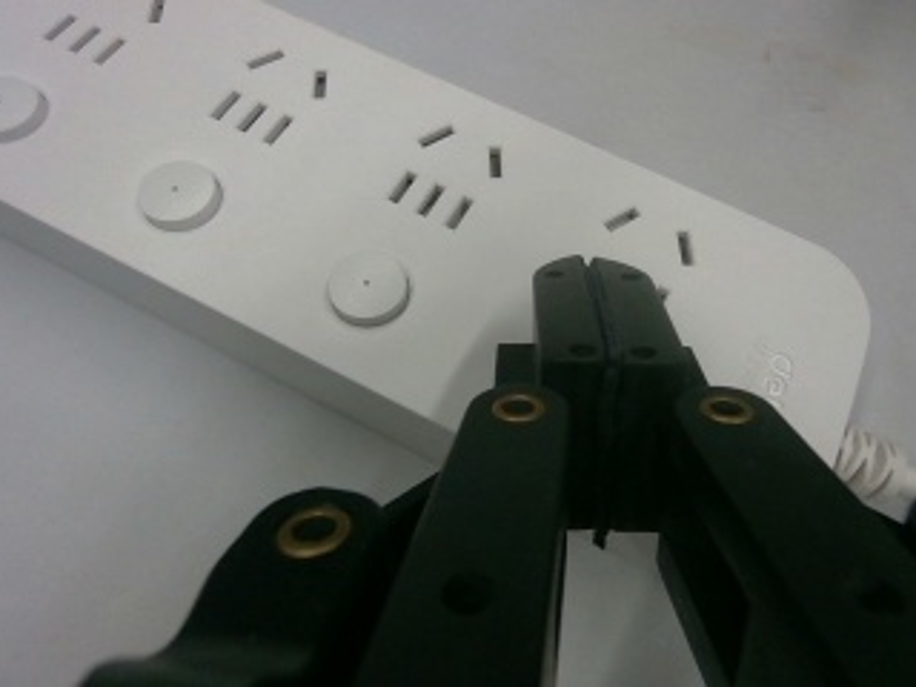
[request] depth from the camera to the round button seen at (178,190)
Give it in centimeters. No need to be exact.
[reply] 12
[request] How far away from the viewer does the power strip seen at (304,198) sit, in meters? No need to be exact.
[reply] 0.12
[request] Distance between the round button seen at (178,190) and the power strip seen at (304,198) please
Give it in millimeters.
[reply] 23
